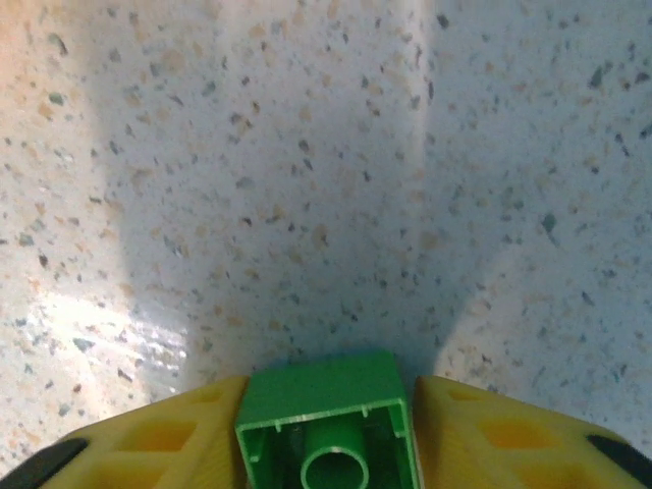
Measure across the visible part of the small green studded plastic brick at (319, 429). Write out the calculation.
Physical span ≈ 3.3 cm
Edge pixels: (239, 440), (410, 418)
Span in the image = √((410 − 239)² + (440 − 418)²) = 172 px
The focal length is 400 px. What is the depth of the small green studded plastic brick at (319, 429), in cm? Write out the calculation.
Depth = focal length × physical span ÷ span in the image = 400 × 3.3 ÷ 172 = 7.7 cm
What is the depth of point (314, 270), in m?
0.09
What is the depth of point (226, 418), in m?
0.07
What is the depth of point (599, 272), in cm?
9.1
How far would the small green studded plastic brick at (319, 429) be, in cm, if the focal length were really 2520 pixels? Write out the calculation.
Depth = focal length × physical span ÷ span in the image = 2520 × 3.3 ÷ 172 = 48.3 cm
